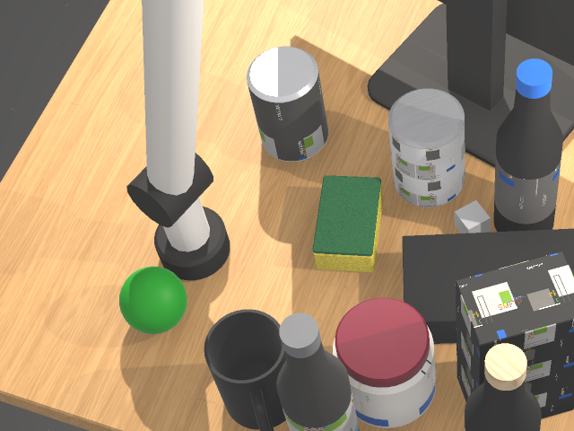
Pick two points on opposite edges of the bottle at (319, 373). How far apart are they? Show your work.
True span ~ 5.7 cm
Opposite edges: (277, 382), (346, 368)
Apparent span = sqrt((346 - 277)**2 + (382 - 368)**2) = 70 px
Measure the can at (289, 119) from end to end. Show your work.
True span ~ 12.5 cm
Opposite edges: (278, 48), (296, 161)
Apparent span = sqrt((296 - 278)**2 + (161 - 48)**2) = 114 px
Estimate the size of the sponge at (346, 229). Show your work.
True span ~ 9.7 cm
Opposite edges: (342, 270), (353, 177)
Apparent span = sqrt((353 - 342)**2 + (270 - 177)**2) = 94 px
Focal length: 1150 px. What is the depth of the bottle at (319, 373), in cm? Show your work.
Depth = focal length * true span / apparent span = 1150 * 5.7 / 70 = 93.6 cm
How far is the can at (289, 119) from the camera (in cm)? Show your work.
Depth = focal length * true span / apparent span = 1150 * 12.5 / 114 = 126.1 cm
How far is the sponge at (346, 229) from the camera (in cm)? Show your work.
Depth = focal length * true span / apparent span = 1150 * 9.7 / 94 = 118.7 cm
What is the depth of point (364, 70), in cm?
130.3
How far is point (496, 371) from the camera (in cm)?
83.1
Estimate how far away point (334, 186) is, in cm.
117.4
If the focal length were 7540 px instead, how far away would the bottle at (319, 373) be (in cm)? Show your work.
Depth = focal length * true span / apparent span = 7540 * 5.7 / 70 = 614.0 cm
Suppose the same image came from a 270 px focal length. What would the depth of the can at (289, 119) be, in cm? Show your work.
Depth = focal length * true span / apparent span = 270 * 12.5 / 114 = 29.6 cm
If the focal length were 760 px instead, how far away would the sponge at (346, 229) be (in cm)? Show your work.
Depth = focal length * true span / apparent span = 760 * 9.7 / 94 = 78.4 cm
